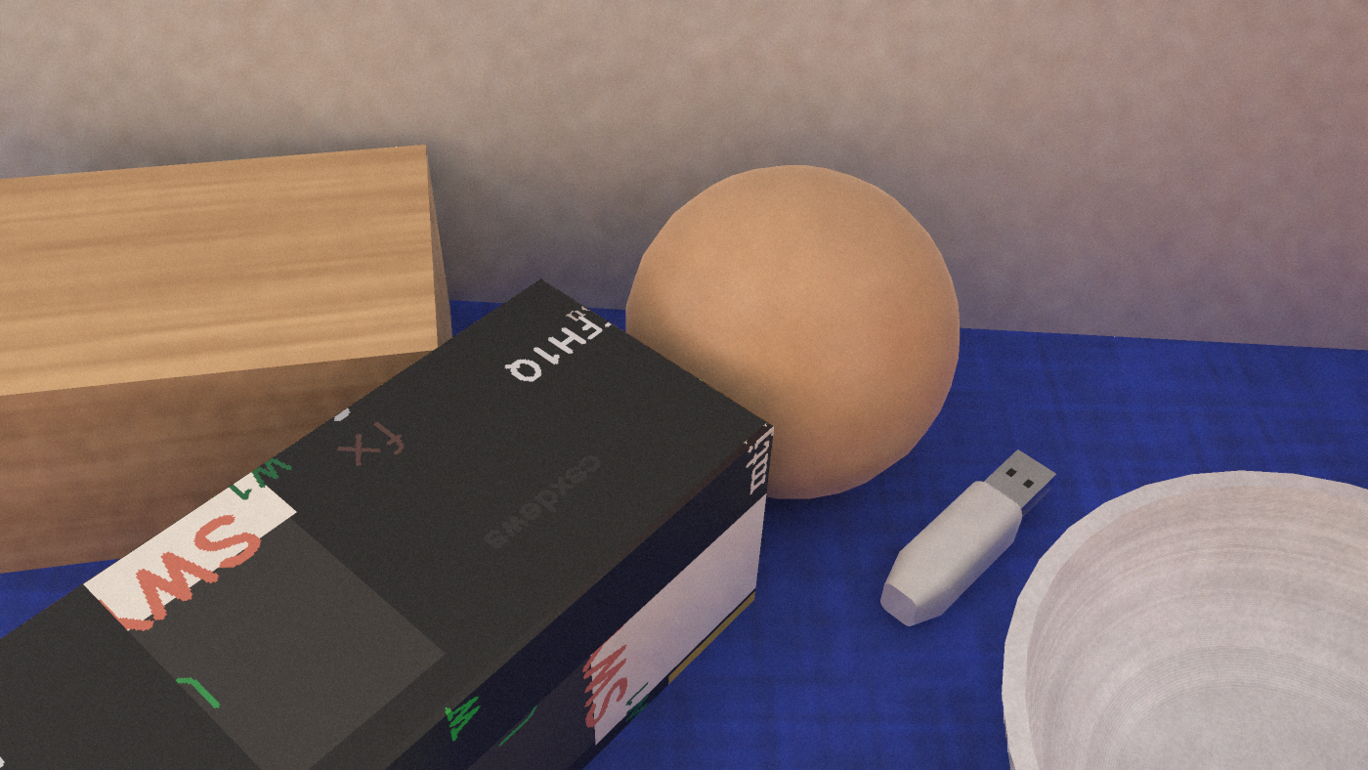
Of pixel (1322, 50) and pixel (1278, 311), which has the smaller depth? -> pixel (1322, 50)
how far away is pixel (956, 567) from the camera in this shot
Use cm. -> 19.9 cm
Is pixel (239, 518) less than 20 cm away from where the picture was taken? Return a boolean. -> true
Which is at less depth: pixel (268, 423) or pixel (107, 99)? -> pixel (268, 423)
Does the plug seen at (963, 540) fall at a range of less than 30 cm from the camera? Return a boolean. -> true
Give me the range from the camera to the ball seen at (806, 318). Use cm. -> 18.2 cm
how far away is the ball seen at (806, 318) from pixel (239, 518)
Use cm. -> 8.4 cm
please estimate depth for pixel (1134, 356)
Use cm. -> 25.0 cm
